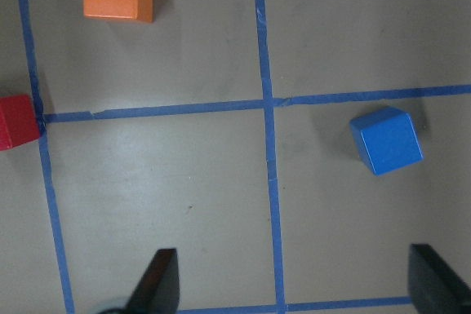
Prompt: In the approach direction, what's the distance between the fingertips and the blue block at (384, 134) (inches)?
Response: 7.9

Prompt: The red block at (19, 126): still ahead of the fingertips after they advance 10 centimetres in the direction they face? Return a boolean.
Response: True

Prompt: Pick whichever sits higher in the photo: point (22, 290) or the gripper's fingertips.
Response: The gripper's fingertips

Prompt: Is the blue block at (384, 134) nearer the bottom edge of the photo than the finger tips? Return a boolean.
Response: False

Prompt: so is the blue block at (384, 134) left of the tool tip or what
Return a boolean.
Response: False

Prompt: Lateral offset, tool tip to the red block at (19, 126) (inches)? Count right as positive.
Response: -10.0

